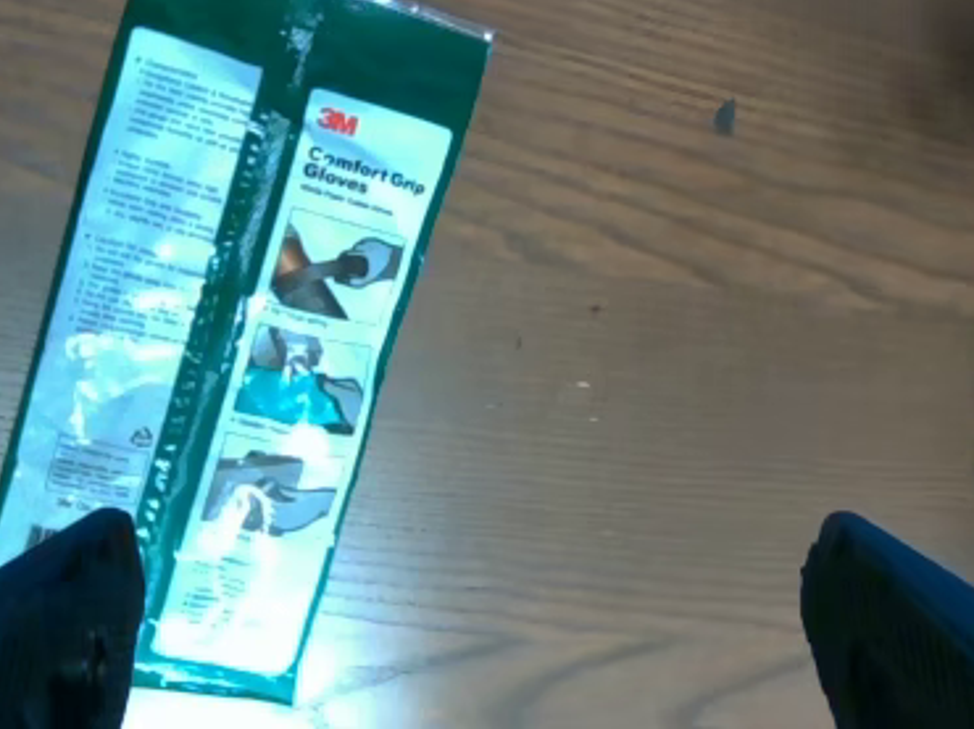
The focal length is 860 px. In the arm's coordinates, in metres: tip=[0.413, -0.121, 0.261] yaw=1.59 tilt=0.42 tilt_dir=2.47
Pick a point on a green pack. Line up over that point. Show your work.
Green pack: at (288, 98)
Going straight down, the gripper lands at: (288, 259)
Gap right in the image ≈ 0.002 m
Gap up in the image ≈ 0.062 m
Image right, in the arm's axes = (cos(yaw), sin(yaw)) = (cos(1.59), sin(1.59)) = (-0.019, 1.000)
Image up, in the arm's axes = (-sin(yaw), cos(yaw)) = (-1.000, -0.019)
Move = gap right · image right + gap up · image up = 0.002 · (-0.019, 1.000) + 0.062 · (-1.000, -0.019) = (-0.062, 0.001) m
Target = tip + move = (0.413, -0.121) + (-0.062, 0.001) = (0.351, -0.120) m
Distance to move = √((-0.062)² + 0.001²) = 0.062 m
Lined up before the move (within 0.02 m)? 0.062 ≥ 0.02, so no
